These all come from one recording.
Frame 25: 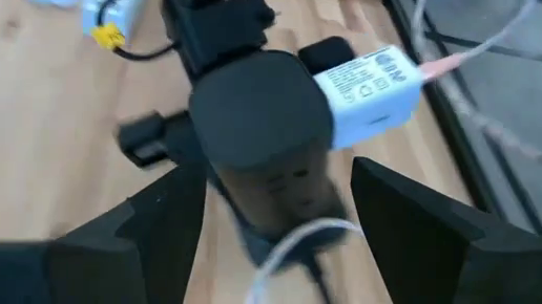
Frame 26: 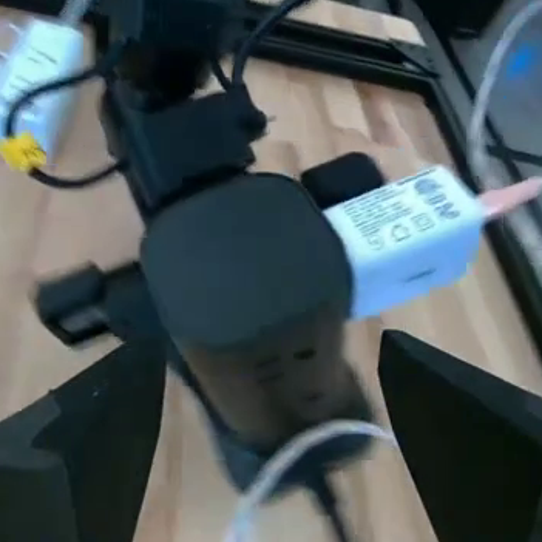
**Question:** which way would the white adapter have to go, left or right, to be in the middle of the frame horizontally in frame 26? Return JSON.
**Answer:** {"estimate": "left"}

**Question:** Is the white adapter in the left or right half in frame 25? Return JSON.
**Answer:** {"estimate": "right"}

